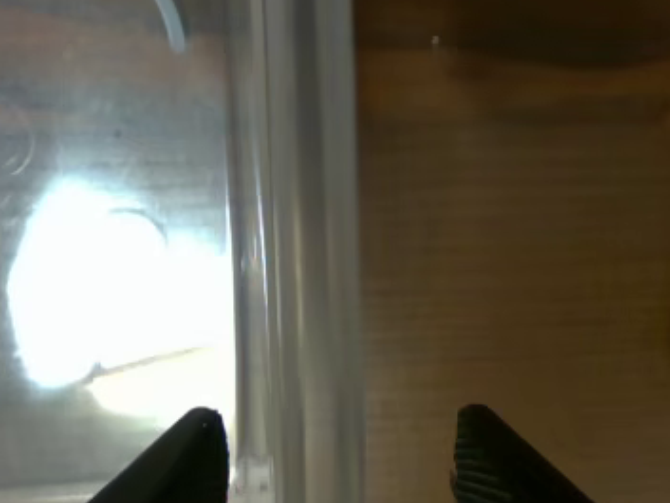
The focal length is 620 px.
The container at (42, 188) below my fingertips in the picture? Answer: no
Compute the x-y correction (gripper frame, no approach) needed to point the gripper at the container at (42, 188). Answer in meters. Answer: left 0.067, then up 0.021
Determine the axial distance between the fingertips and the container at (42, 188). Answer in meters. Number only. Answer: 0.062
